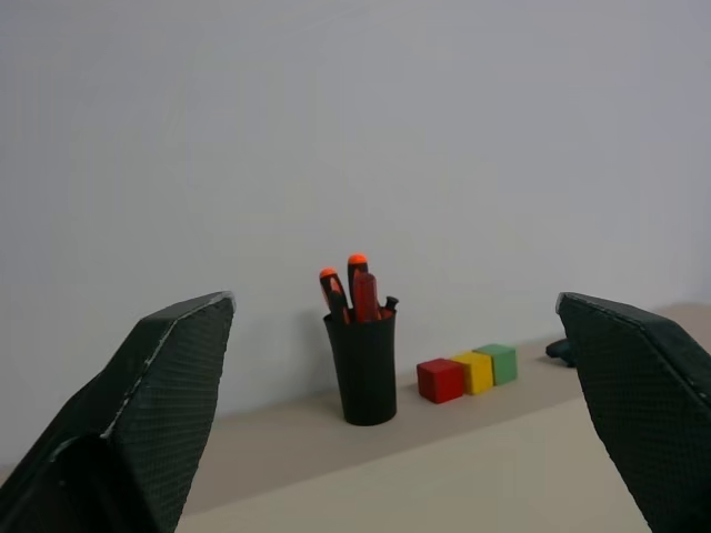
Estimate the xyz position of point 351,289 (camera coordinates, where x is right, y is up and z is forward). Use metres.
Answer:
(-0.007, -0.023, 0.479)

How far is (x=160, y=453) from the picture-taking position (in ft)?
0.218

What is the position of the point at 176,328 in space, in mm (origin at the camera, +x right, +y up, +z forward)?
(-30, -10, 73)

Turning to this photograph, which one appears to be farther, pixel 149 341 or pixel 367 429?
pixel 367 429

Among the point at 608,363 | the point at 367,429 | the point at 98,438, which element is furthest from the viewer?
the point at 367,429

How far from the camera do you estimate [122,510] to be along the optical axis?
61 millimetres

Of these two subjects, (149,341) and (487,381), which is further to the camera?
(487,381)

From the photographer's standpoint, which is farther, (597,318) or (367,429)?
(367,429)

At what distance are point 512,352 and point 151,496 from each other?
55.3 centimetres

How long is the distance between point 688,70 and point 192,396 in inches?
41.22

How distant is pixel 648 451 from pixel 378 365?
1.361 ft

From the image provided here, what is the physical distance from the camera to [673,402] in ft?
0.214

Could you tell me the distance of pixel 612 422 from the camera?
0.269 ft

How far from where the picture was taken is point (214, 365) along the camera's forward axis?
0.090 m

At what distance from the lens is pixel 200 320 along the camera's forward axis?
0.273 feet

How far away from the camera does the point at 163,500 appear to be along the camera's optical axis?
0.067m

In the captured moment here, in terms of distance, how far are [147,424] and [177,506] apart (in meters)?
0.019

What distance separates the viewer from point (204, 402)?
84mm

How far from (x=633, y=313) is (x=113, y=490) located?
0.089 m

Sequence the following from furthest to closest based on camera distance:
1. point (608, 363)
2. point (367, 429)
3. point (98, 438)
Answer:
1. point (367, 429)
2. point (608, 363)
3. point (98, 438)

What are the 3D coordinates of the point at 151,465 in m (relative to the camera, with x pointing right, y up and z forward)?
(-0.030, -0.029, 0.064)

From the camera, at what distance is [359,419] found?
0.475 metres

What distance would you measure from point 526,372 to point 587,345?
53.1cm
